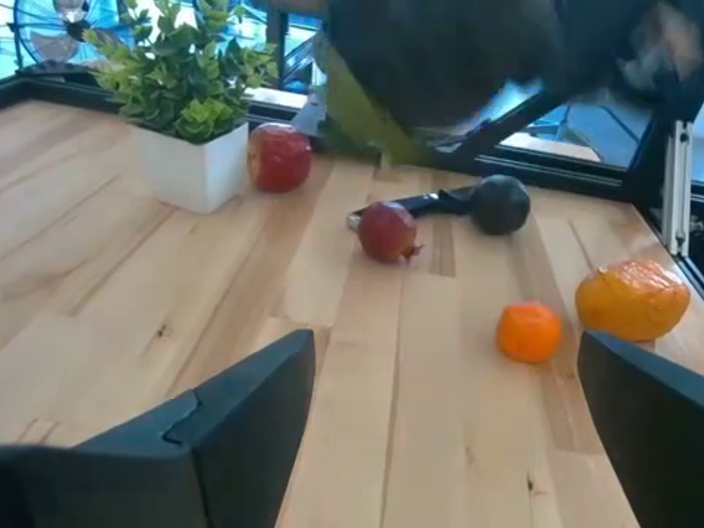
If a text caption were centered exactly between the maroon fruit near x=386, y=232 and the red apple, on which side of the caption would the red apple be: left or right?
left
If this photo were flipped top to bottom, which half would the larger orange fruit near x=631, y=299 appear in, left or right?
right
If the photo is rotated 180 degrees, on which side of the maroon fruit near x=386, y=232 does the red apple appear, right or left?
right
Which side should I shove the larger orange fruit near x=631, y=299 from, right or left, so it slides out of the frame across the more distant side edge?
right
